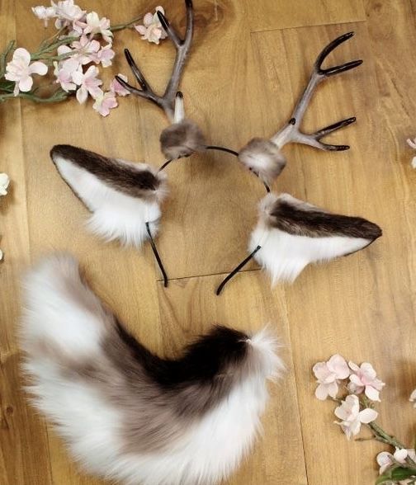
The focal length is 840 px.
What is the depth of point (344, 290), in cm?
93.5
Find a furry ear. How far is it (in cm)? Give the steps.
Pixel: (304, 235)
Endpoints: (252, 238), (380, 232)
Apparent span = √((380 − 252)² + (238 − 232)²) = 128 px
Actual span ≈ 13.2 cm
Distance = focal length × actual span ÷ apparent span = 840 × 13.2 ÷ 128 = 86.6 cm
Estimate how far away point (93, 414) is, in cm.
84.2
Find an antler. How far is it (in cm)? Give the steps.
Pixel: (305, 99)
Endpoints: (300, 143), (344, 34)
Apparent span = √((344 − 300)² + (143 − 34)²) = 118 px
Actual span ≈ 13.0 cm
Distance = focal length × actual span ÷ apparent span = 840 × 13.0 ÷ 118 = 92.5 cm
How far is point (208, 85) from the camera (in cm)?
95.9
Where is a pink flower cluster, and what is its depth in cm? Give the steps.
Pixel: (354, 387)
Endpoints: (332, 356), (365, 423)
Apparent span = √((365 − 332)² + (423 − 356)²) = 75 px
Actual span ≈ 8.1 cm
Distance = focal length × actual span ÷ apparent span = 840 × 8.1 ÷ 75 = 90.7 cm
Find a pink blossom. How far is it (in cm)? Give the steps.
Pixel: (23, 70)
Endpoints: (16, 95), (26, 49)
Apparent span = √((26 − 16)² + (95 − 49)²) = 47 px
Actual span ≈ 5.0 cm
Distance = focal length × actual span ÷ apparent span = 840 × 5.0 ÷ 47 = 89.4 cm
